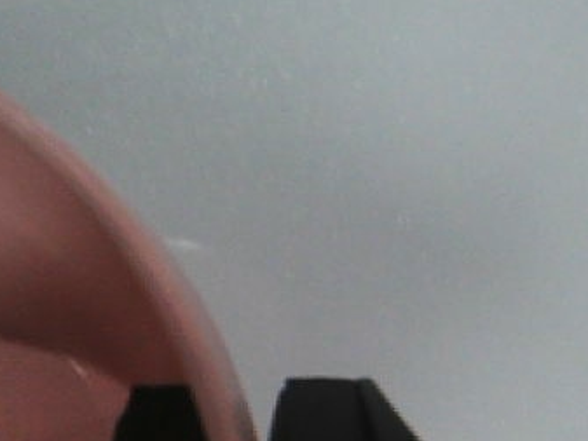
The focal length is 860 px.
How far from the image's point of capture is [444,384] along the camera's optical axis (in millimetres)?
225

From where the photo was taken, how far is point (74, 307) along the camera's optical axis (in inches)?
5.77

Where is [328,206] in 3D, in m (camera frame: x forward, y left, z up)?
(0.233, -0.009, 0.004)

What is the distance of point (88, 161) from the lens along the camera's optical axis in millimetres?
237

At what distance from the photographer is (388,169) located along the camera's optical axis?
0.235 m

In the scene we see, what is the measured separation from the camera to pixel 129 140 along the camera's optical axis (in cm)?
23.8

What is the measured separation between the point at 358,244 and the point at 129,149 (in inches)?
2.70

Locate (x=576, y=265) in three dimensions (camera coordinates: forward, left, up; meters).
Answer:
(0.229, -0.073, -0.012)

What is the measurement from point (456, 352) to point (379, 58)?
8.2 centimetres

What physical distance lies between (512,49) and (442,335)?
0.080 m

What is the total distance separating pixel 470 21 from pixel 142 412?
0.170 m

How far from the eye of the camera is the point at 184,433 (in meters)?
0.101

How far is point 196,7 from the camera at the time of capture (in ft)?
0.799

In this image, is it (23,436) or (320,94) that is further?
(320,94)

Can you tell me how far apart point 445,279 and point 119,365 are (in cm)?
10.8

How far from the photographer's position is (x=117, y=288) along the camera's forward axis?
14.3 cm

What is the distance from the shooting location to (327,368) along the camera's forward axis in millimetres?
227

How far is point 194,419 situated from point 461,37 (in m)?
0.165

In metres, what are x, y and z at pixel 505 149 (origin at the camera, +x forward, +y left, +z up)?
(0.235, -0.056, 0.019)

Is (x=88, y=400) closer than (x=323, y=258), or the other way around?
(x=88, y=400)
